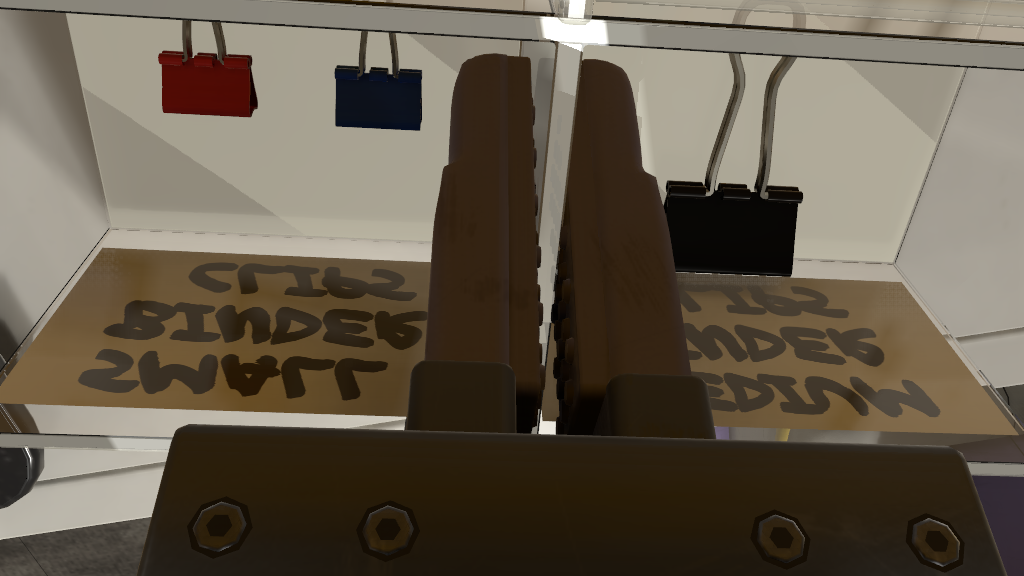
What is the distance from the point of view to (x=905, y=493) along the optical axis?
0.234 ft

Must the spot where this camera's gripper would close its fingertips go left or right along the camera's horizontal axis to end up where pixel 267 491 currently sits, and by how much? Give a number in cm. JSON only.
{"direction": "left", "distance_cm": 2.4}

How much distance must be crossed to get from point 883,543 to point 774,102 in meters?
0.101

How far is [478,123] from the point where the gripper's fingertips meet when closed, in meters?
0.020

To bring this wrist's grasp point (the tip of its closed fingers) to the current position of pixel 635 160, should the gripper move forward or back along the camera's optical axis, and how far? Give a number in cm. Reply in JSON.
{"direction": "back", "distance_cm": 1.8}

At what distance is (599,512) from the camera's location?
0.068 metres

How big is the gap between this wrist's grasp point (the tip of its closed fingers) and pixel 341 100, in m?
0.041

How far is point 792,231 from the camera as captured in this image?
0.164 m

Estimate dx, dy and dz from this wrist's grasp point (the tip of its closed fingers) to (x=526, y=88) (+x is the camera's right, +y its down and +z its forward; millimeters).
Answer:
(-2, 1, -12)

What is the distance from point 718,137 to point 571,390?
0.271ft

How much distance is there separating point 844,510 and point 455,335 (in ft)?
0.135

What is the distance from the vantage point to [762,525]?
0.224 feet

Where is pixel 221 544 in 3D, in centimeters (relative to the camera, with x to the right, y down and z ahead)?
(-2.2, 2.0, 6.4)

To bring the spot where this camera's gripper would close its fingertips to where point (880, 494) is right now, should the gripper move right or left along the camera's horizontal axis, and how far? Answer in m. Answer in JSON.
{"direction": "right", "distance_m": 0.027}

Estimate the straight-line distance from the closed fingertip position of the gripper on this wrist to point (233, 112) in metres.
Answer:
0.058

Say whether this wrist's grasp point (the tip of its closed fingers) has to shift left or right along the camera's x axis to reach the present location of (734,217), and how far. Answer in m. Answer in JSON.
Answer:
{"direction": "right", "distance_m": 0.039}

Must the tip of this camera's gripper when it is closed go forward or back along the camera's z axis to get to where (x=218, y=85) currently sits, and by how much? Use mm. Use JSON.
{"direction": "forward", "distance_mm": 21}

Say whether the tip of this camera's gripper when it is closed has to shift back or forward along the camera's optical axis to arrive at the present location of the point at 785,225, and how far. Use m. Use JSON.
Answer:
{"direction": "forward", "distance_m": 0.036}

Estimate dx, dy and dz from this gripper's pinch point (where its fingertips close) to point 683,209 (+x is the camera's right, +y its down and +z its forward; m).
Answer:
(0.029, 0.013, 0.035)

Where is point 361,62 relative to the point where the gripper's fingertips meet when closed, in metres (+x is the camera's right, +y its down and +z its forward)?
(-0.030, -0.011, 0.020)
